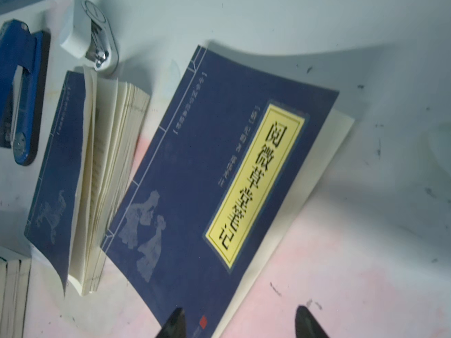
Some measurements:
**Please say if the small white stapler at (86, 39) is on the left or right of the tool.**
My answer: left.

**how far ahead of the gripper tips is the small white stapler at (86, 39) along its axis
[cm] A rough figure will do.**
18 cm in the pointing direction.

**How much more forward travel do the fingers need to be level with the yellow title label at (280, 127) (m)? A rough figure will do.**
It's 0.08 m.

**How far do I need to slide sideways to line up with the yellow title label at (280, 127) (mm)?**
About 29 mm right, I think.

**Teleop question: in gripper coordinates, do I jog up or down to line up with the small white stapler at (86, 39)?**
You'd move up.

